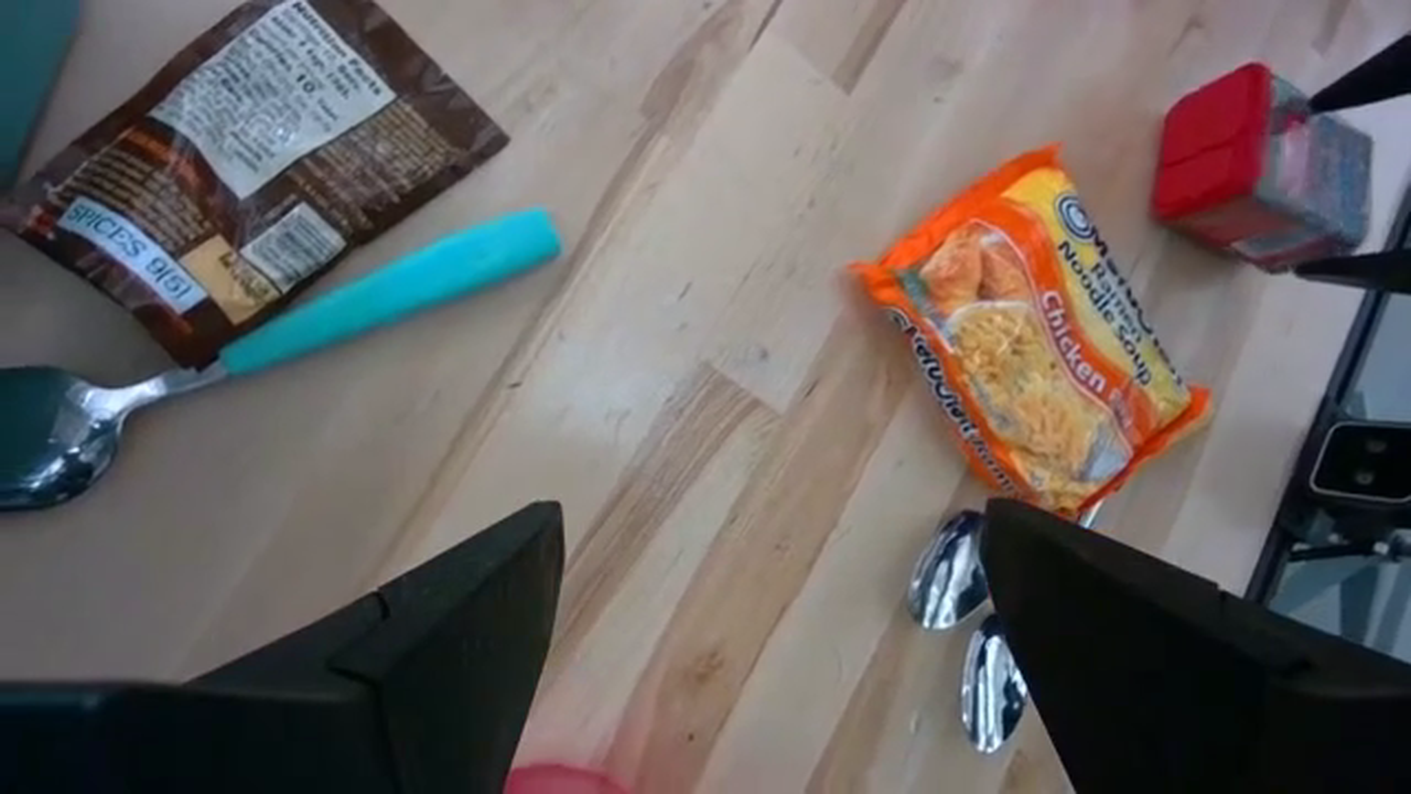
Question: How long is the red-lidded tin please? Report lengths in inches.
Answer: 4 in

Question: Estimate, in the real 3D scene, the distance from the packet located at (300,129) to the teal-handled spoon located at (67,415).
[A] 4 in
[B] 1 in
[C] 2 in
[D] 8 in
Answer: [A] 4 in

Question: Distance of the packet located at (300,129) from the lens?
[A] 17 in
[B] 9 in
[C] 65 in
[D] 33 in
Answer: [B] 9 in

